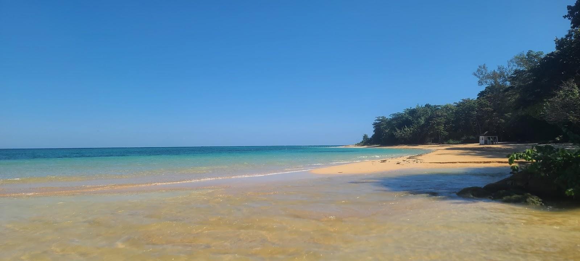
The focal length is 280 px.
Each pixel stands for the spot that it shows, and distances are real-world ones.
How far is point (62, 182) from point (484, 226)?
14931 millimetres

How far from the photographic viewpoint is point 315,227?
4359mm

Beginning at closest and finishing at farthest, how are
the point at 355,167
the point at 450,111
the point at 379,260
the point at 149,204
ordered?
the point at 379,260 → the point at 149,204 → the point at 355,167 → the point at 450,111

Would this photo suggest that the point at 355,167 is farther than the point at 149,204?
Yes

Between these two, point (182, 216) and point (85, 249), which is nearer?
point (85, 249)

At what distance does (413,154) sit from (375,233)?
1198 inches

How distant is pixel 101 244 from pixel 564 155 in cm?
775

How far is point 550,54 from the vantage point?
26.1 meters

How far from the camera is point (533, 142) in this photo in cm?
3453

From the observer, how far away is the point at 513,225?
3.99 meters

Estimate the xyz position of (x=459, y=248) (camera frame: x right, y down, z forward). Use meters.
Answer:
(1.93, 1.35, 3.21)

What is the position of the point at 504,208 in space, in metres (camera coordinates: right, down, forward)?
(3.83, 1.40, 5.03)

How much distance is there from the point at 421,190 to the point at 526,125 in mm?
40214

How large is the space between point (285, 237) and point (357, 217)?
1.56m

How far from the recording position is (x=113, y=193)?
28.4 ft

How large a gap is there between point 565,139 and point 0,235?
38365mm

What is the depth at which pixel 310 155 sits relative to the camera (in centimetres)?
3672

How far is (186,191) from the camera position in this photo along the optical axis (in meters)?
8.62

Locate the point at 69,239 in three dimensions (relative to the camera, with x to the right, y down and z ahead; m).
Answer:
(-3.17, 1.57, 4.05)

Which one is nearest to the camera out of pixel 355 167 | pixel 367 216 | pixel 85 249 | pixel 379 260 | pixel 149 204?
pixel 379 260

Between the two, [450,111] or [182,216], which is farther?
[450,111]

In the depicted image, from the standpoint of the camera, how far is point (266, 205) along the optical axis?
19.9 ft

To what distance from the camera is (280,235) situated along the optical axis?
156 inches
